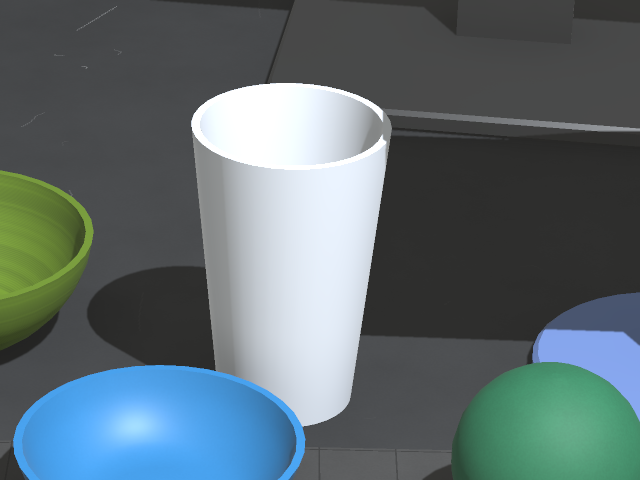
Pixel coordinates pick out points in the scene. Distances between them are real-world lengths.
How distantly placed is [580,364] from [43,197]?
0.731ft

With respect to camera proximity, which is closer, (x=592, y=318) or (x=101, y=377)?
(x=101, y=377)

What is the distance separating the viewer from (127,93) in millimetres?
1234

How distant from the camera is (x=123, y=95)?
4.040 feet

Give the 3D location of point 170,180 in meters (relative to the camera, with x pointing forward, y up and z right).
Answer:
(1.156, 0.026, -0.065)

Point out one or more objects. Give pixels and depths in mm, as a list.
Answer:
- cup [290,235]: 934 mm

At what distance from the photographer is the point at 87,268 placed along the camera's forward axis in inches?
42.66

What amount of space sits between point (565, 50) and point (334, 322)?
13.67 inches

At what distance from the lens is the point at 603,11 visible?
1.311 m

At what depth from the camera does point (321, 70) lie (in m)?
1.238

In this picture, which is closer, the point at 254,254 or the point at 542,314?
the point at 254,254

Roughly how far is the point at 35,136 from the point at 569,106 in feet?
0.795

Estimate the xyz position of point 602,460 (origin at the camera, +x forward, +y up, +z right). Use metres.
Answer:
(0.873, -0.072, 0.093)

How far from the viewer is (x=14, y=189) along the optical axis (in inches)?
41.87

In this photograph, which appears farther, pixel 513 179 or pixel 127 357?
pixel 513 179

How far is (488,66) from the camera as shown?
1.248m

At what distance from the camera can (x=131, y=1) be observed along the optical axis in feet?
4.363

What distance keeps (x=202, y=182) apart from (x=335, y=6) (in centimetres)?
37.6
